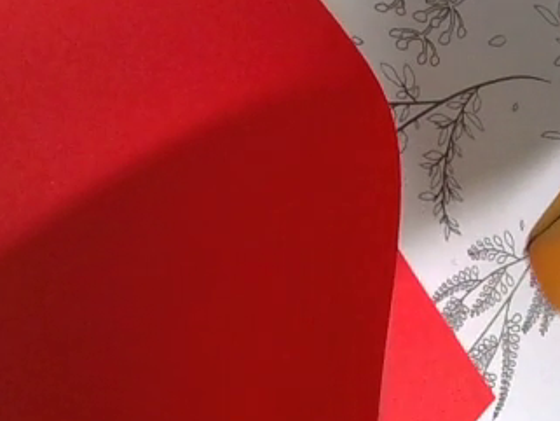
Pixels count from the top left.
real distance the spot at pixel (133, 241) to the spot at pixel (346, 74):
0.067 meters
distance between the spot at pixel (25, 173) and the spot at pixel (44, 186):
0.004 meters
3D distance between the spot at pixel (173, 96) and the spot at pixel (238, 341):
0.054 meters
